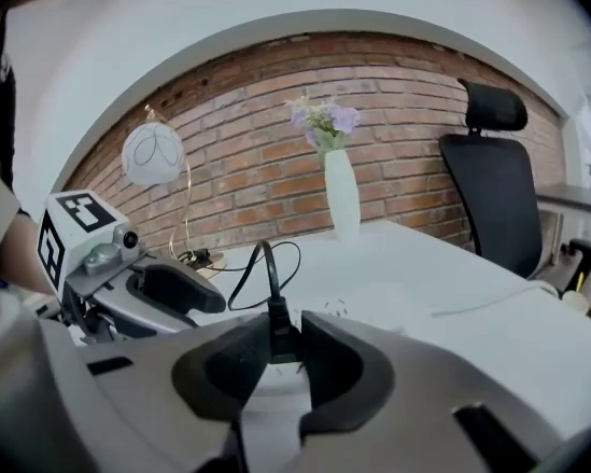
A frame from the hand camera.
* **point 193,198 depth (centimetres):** 52
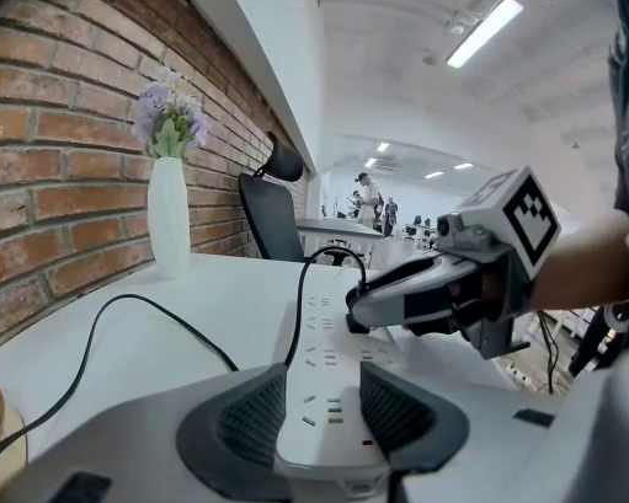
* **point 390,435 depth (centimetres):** 5
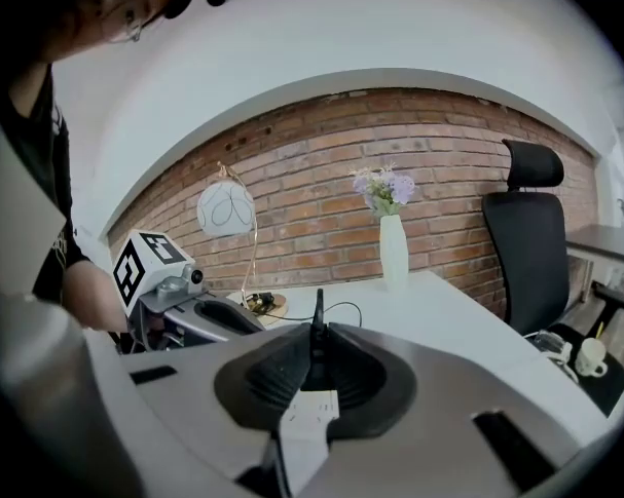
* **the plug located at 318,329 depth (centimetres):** 11
